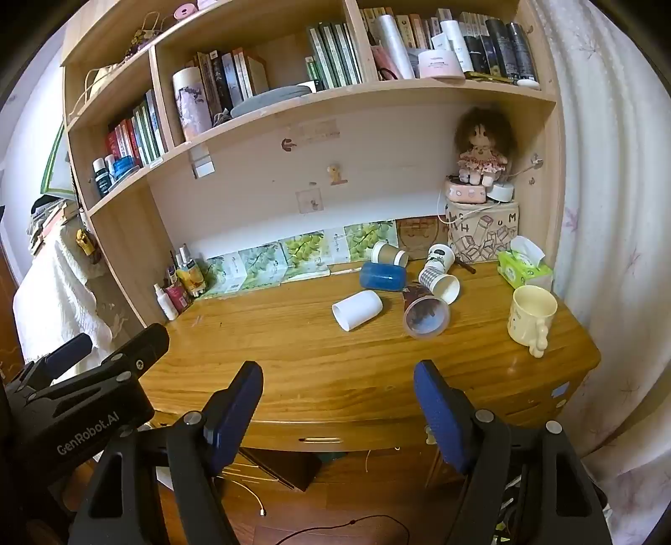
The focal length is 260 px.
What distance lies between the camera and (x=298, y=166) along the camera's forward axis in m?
0.67

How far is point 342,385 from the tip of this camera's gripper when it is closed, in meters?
0.32

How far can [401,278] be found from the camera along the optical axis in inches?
23.64

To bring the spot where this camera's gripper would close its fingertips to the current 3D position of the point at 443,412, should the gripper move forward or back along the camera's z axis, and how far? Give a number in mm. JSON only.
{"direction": "back", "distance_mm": 51}

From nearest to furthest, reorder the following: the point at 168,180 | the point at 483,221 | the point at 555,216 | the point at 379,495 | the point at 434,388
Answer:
1. the point at 434,388
2. the point at 555,216
3. the point at 483,221
4. the point at 168,180
5. the point at 379,495

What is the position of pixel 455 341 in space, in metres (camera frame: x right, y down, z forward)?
(0.220, 0.086, 0.452)

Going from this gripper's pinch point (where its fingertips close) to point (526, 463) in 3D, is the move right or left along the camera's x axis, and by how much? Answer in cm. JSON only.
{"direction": "right", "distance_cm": 6.0}

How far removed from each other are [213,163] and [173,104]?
12.71 inches

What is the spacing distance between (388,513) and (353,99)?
1.37 metres

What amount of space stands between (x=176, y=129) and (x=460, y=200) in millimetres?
685

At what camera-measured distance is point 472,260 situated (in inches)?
25.27

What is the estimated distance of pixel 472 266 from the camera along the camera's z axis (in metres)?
0.62

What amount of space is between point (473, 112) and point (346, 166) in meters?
0.41

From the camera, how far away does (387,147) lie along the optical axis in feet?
2.05

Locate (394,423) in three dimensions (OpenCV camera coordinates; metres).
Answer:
(0.087, 0.201, 0.367)

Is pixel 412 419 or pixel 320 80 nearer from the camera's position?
pixel 412 419

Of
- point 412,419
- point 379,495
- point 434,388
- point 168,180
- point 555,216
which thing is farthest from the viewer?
point 379,495

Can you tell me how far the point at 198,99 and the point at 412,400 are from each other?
0.68 meters

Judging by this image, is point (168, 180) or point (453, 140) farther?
point (168, 180)

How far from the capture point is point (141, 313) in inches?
25.20

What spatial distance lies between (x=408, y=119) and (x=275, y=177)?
1.358ft

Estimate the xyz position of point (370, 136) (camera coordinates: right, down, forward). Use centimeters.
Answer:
(8.6, -43.6, 60.7)

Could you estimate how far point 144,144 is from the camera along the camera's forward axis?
0.46 meters

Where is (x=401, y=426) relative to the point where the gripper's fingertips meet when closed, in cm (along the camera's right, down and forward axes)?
(9.9, 17.5, 24.5)

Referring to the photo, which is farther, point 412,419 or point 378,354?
point 378,354

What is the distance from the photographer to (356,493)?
80.9 cm

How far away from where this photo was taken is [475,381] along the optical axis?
36.8cm
